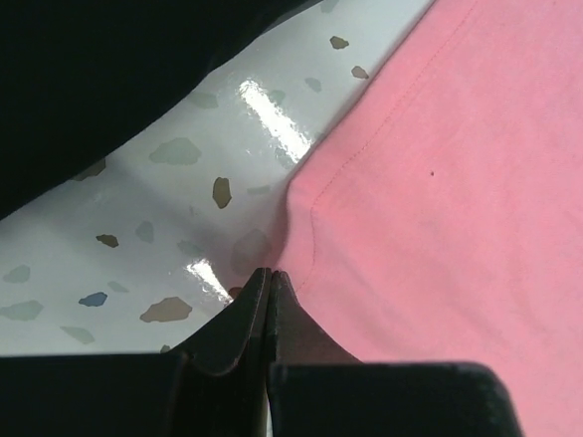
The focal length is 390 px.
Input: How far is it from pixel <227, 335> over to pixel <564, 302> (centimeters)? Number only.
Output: 27.5
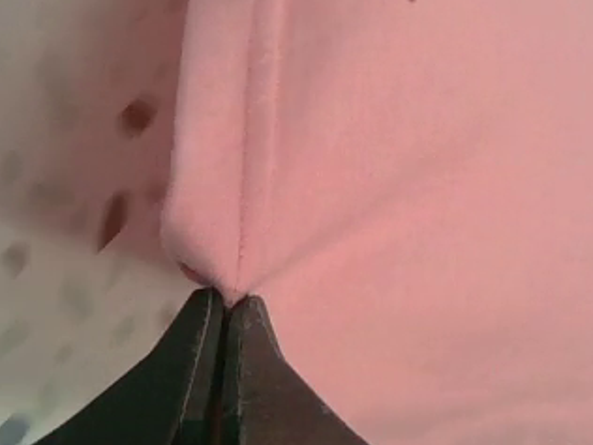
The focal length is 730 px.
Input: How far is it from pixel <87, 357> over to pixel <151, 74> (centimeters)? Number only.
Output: 11.9
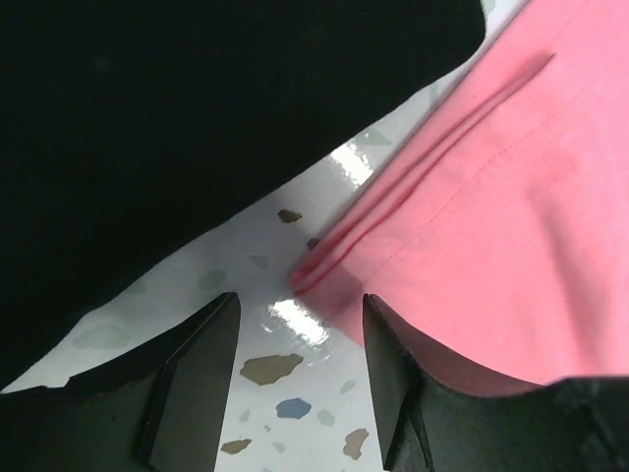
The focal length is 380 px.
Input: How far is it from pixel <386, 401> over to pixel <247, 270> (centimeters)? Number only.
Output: 7.4
